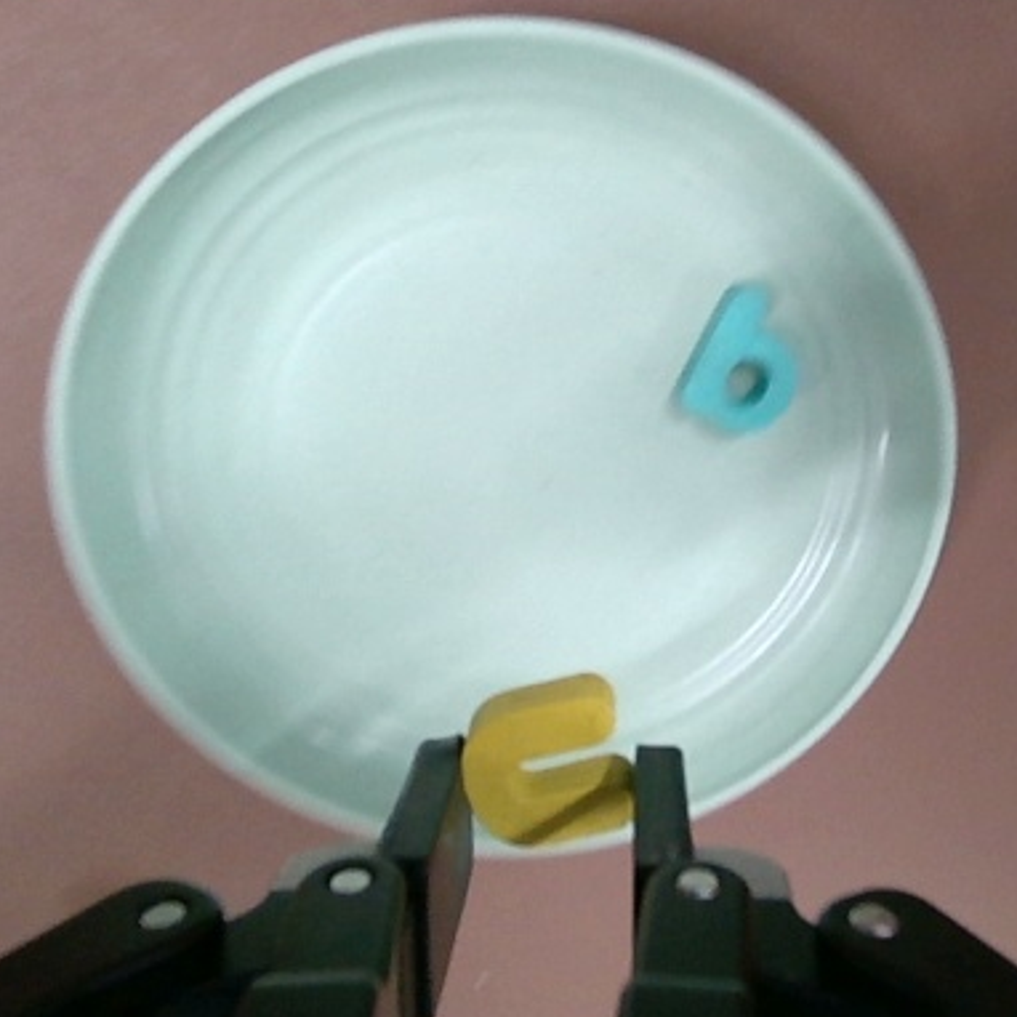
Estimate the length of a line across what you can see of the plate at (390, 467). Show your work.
Actual size ≈ 19.4 cm
Edge pixels: (49, 446), (951, 395)
Size in pixels = √((951 − 49)² + (446 − 395)²) = 903 px
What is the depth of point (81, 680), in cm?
27.0
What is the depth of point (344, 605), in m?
0.260
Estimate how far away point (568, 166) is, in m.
0.225
